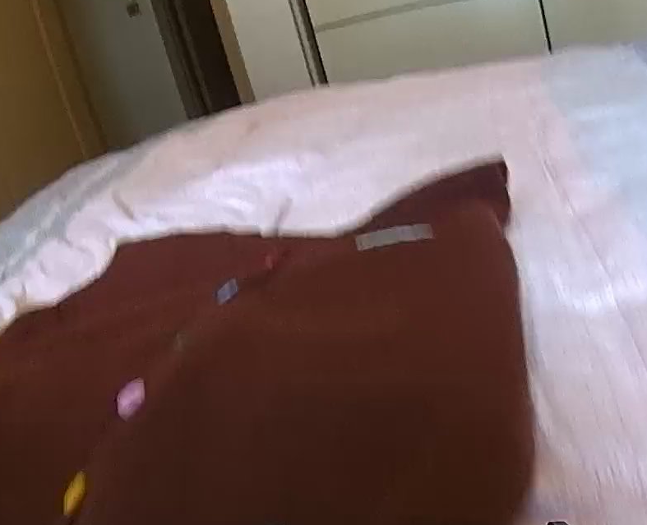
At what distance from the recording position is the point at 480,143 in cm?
80.0

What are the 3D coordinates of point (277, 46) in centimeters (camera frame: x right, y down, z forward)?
(-20.4, -87.8, 237.0)

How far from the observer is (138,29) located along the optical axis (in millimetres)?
3518

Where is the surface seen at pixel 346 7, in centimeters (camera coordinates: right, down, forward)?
(5.8, -99.9, 224.5)

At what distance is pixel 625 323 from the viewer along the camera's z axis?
317mm

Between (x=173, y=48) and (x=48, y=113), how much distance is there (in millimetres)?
1335

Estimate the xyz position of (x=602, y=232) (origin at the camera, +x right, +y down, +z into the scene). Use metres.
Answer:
(0.211, -0.029, 0.436)

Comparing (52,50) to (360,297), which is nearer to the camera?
(360,297)

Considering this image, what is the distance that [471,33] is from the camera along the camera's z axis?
2.137 meters

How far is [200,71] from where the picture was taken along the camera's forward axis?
3661 mm

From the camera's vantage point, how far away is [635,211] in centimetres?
45.7

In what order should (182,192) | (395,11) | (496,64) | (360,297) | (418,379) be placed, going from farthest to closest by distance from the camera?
(395,11) > (496,64) > (182,192) > (360,297) > (418,379)

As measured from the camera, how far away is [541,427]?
0.262 m

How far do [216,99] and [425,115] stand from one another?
289.9 centimetres

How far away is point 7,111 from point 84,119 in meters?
0.459

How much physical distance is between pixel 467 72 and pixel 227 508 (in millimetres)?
1240

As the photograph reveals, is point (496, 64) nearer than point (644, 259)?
No

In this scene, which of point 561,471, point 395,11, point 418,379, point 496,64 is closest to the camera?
point 561,471

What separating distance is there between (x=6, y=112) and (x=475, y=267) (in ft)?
7.850

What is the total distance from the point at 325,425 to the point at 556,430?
0.351 feet

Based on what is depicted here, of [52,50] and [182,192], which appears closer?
[182,192]

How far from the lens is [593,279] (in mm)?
373

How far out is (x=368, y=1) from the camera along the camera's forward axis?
7.256ft
